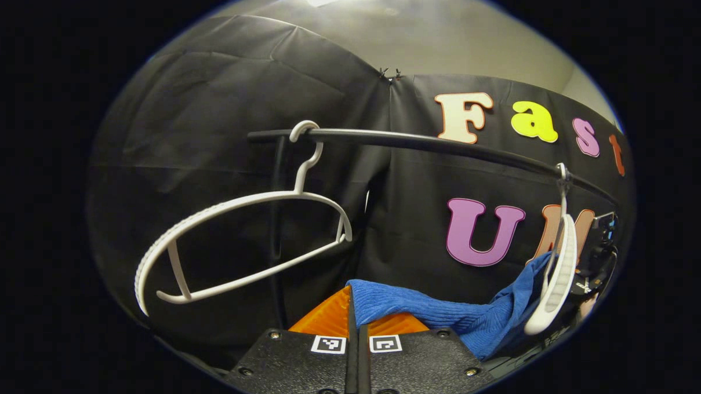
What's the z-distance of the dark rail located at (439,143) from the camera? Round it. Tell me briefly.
Estimated at 6 inches.
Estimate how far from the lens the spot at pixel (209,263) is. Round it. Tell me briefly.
About 13 inches from the camera.
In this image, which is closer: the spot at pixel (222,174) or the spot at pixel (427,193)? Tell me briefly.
Going with the spot at pixel (222,174).
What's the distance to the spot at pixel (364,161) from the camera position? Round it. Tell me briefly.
Approximately 31 inches.
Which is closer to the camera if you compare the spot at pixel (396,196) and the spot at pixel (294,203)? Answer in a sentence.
The spot at pixel (294,203) sits closer.
